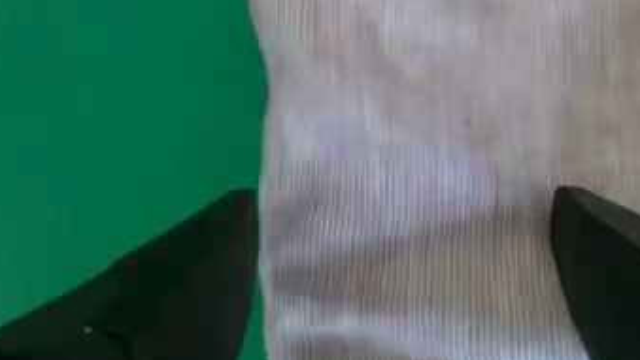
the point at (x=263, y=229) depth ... 0.117 meters
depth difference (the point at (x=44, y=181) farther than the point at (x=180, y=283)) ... 0.067 meters
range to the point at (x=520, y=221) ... 0.115 meters
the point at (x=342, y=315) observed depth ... 0.115 meters
